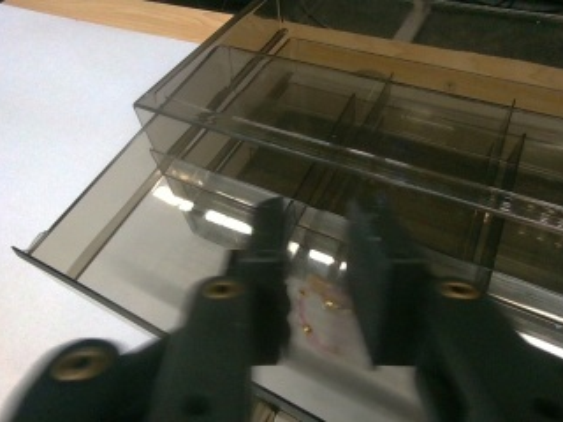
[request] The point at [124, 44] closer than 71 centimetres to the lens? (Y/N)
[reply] Y
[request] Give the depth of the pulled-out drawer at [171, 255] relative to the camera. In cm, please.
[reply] The depth is 24.2 centimetres.
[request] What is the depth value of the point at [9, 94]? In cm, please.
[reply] That's 36.7 centimetres.
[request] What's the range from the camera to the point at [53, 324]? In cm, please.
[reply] Looks like 22.0 centimetres.
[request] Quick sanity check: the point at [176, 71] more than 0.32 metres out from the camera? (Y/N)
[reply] N
